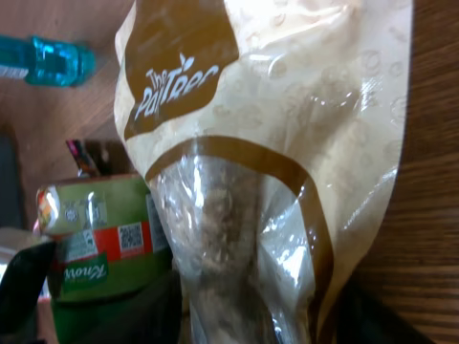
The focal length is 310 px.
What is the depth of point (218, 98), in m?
0.095
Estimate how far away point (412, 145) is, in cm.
10.3
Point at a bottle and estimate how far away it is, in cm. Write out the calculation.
Location: (37, 60)
Edge pixels: (20, 79), (25, 40)
Size in the image = √((25 − 20)² + (79 − 40)²) = 39 px
Real size ≈ 3.1 cm
Depth = focal length × real size / size in the image = 310 × 3.1 / 39 = 24.6 cm
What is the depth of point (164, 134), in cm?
10.5
